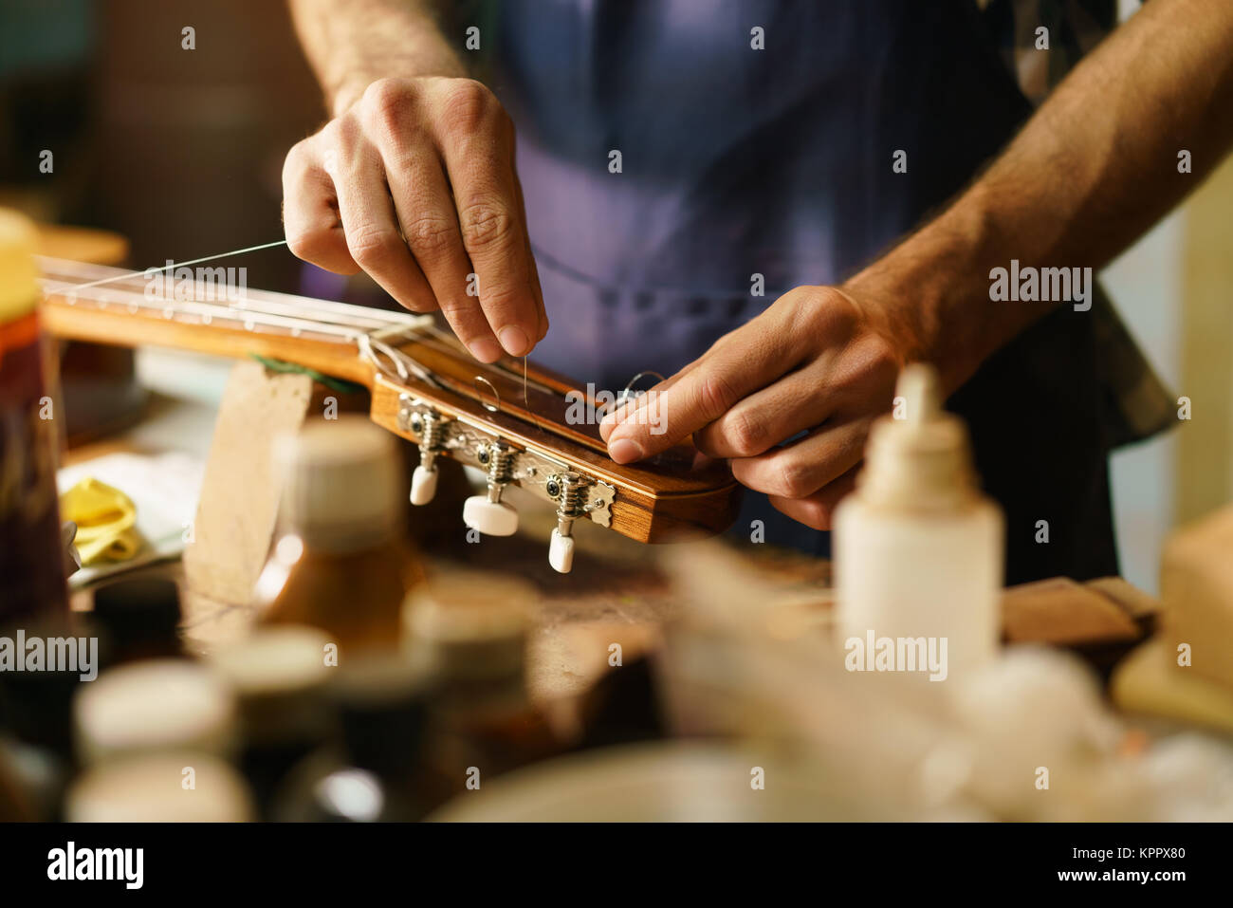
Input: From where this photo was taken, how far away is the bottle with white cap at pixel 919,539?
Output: 520 millimeters
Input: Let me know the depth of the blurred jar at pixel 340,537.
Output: 533 millimeters
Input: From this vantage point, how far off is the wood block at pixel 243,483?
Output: 871 millimeters
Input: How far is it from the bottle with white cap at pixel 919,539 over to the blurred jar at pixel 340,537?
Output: 181 millimeters
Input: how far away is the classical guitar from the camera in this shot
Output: 839 millimeters
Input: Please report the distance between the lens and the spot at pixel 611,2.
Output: 1077 millimeters
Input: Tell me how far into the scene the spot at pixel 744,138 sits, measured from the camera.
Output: 1072 millimeters
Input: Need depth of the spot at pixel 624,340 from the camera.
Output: 1108 millimeters
